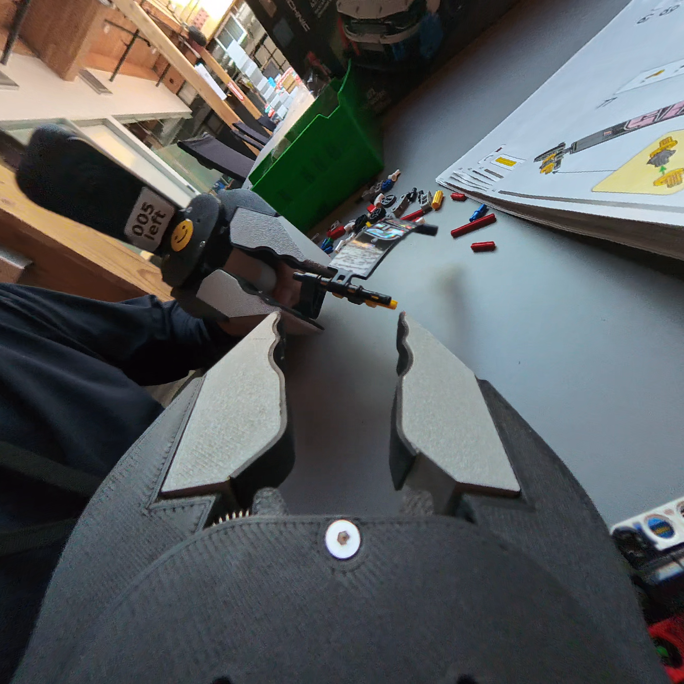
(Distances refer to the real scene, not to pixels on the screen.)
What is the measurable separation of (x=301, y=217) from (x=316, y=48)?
0.967ft

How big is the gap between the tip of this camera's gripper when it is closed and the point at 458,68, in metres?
0.48

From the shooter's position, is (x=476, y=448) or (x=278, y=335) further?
(x=278, y=335)

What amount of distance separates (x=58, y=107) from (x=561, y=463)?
17.175 feet

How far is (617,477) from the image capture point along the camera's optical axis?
9.8 cm

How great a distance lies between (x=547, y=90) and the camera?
23.8 centimetres

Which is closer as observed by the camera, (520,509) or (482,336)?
(520,509)

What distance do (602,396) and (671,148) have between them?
0.347 feet

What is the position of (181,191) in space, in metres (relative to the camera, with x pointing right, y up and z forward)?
(-2.501, 2.346, 4.462)

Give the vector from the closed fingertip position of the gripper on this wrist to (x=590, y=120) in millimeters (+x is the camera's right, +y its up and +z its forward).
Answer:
(154, 123, 25)

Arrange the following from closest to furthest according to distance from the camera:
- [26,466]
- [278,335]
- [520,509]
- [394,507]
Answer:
[520,509] < [278,335] < [394,507] < [26,466]

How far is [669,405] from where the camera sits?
9.9 centimetres

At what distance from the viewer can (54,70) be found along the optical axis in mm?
3507

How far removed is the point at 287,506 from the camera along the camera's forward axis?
0.19 m

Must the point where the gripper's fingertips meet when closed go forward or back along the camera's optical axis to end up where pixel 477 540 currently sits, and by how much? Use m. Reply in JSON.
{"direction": "back", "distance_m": 0.103}

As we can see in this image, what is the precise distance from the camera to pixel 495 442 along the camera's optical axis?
0.07 m

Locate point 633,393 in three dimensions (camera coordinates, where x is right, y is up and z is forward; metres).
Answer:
(0.109, -0.019, 0.107)

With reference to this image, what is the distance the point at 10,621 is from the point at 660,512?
0.33 metres

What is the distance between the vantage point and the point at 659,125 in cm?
13.1

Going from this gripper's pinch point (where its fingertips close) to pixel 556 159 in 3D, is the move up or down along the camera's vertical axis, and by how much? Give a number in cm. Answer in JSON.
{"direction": "up", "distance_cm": 9.6}

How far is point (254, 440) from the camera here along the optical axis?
0.07 meters

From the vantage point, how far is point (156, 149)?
479.2 cm

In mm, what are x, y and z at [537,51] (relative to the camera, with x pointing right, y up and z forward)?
(194, 289, 286)

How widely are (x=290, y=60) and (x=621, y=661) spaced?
70.9 centimetres

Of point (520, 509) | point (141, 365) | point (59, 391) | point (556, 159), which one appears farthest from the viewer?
point (141, 365)

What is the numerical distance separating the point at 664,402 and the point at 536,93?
0.28 metres
